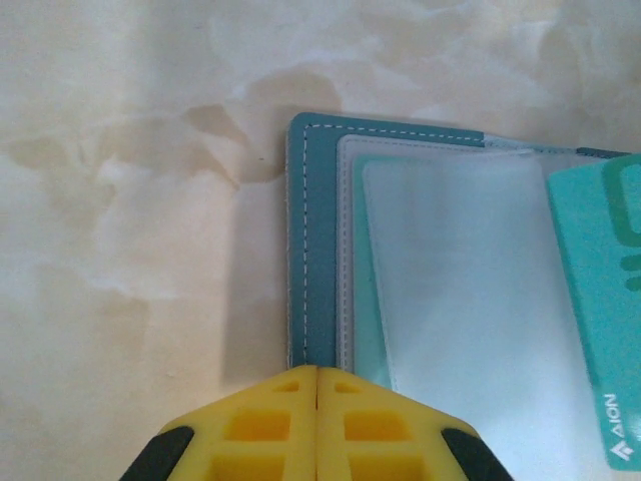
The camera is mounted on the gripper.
**Question:** So how far away from us is the teal credit card @ (x=596, y=302) in this picture?
**Answer:** It's about 10.8 centimetres away.

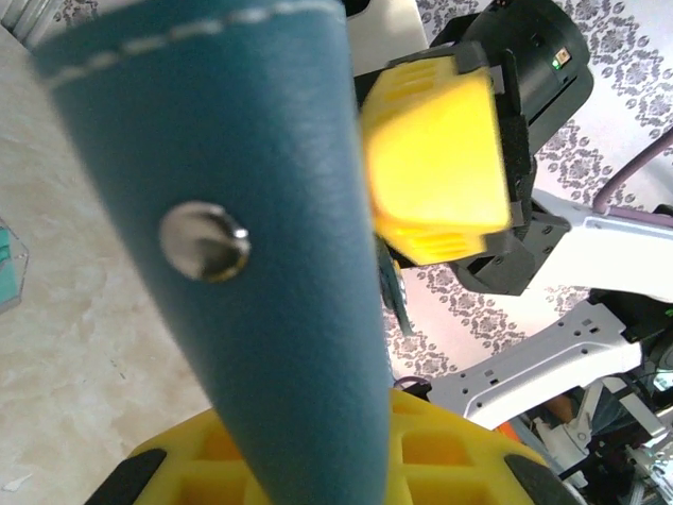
**Question:** So how far away from us is the snap stud @ (x=206, y=241) in this picture?
**Answer:** It's about 4.4 centimetres away.

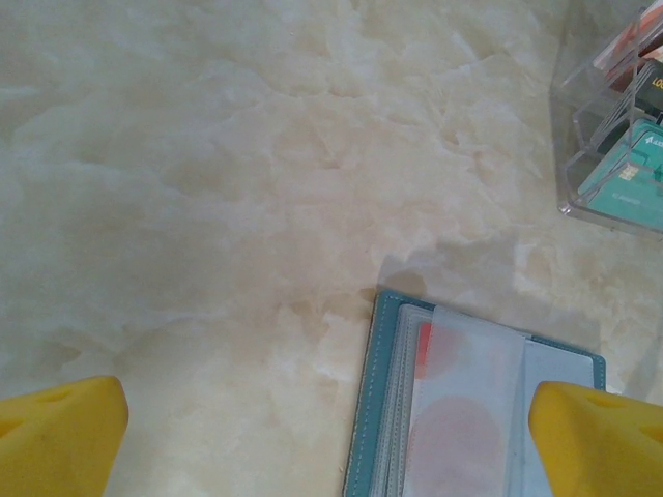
**Question:** So how far away from us is the red-orange credit card @ (x=423, y=348) in this picture?
**Answer:** It's about 19.5 centimetres away.

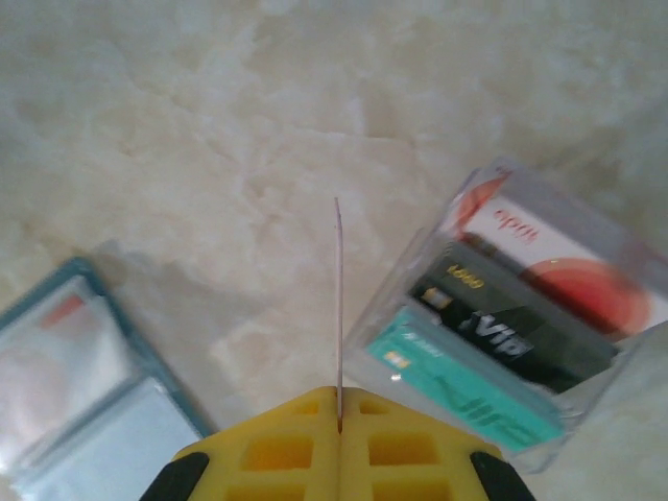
**Question:** So how far away from us is the point at (x=491, y=388) in this picture?
**Answer:** It's about 18.4 centimetres away.

